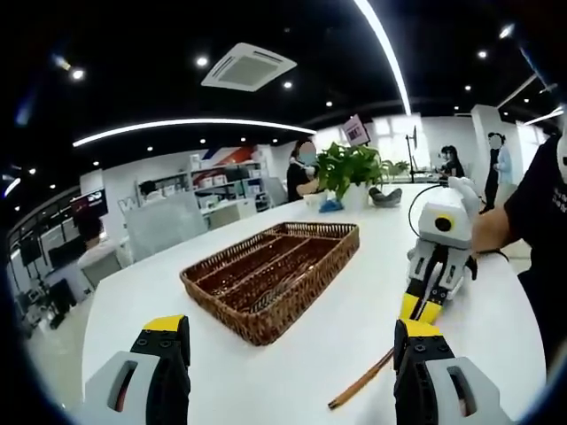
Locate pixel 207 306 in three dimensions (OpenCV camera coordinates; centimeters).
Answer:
(-13.3, 12.4, 25.1)

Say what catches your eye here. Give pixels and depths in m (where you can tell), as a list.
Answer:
- brown wicker cutlery tray [275,270]: 0.321 m
- white table [337,328]: 0.201 m
- utensil [363,382]
- potted plant [350,169]: 0.721 m

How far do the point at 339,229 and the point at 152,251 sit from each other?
35.04 inches

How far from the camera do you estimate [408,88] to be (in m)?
2.553

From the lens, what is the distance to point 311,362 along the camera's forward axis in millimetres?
155

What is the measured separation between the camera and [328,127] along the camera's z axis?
4.801 meters

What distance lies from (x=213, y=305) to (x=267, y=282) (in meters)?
0.102

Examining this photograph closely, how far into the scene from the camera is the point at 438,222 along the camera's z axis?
6.62 inches

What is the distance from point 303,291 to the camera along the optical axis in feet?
0.801

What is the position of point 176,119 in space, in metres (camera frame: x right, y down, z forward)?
(-2.173, -2.023, 2.543)

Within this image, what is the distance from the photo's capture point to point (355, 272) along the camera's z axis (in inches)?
12.61

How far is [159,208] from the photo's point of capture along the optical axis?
0.821 metres

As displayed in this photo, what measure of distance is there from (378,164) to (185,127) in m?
4.374

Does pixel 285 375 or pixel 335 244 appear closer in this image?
pixel 285 375

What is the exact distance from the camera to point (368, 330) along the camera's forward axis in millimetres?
182

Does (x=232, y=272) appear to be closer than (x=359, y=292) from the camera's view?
No

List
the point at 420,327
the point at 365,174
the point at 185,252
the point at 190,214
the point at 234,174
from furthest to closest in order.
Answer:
the point at 234,174
the point at 190,214
the point at 365,174
the point at 185,252
the point at 420,327

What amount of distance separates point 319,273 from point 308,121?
5.060 metres
